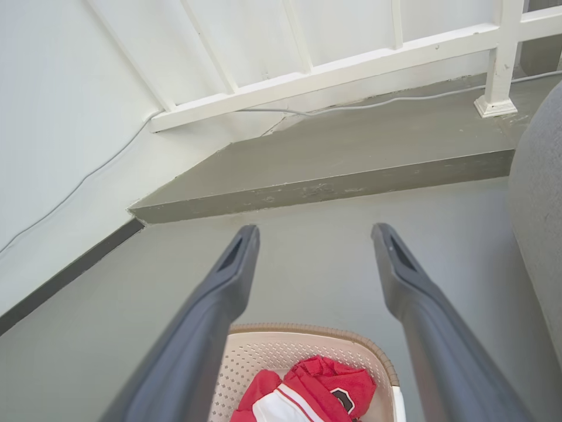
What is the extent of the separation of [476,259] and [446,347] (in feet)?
1.658

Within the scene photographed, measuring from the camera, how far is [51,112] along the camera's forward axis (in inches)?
26.53

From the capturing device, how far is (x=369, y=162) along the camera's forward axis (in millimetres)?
625

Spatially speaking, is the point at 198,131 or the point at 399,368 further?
the point at 198,131

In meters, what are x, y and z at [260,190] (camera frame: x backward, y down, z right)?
(-0.716, -0.051, -0.050)

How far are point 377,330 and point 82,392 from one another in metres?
0.607

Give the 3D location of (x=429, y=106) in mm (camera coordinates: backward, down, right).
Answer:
(-679, -261, 370)

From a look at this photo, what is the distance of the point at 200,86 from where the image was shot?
808 millimetres

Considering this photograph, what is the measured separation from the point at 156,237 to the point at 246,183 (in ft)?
1.095

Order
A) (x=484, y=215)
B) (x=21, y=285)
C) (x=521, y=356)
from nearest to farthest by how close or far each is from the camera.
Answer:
1. (x=521, y=356)
2. (x=484, y=215)
3. (x=21, y=285)

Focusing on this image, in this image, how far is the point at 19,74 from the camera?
2.027ft

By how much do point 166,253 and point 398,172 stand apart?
2.052 ft

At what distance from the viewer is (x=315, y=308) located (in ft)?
1.721

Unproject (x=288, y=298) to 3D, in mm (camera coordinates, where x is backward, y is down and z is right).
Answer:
(-560, 172, 15)

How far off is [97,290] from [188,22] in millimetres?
738

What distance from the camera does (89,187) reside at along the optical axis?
78.9 cm

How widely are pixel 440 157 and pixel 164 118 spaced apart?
2.213ft

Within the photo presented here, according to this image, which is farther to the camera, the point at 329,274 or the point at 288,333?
the point at 329,274

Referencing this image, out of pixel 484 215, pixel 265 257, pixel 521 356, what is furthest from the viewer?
pixel 265 257

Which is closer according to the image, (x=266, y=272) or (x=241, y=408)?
(x=241, y=408)

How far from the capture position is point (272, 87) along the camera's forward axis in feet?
2.109

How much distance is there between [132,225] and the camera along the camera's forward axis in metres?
0.902

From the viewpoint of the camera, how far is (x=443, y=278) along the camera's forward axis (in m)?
0.466
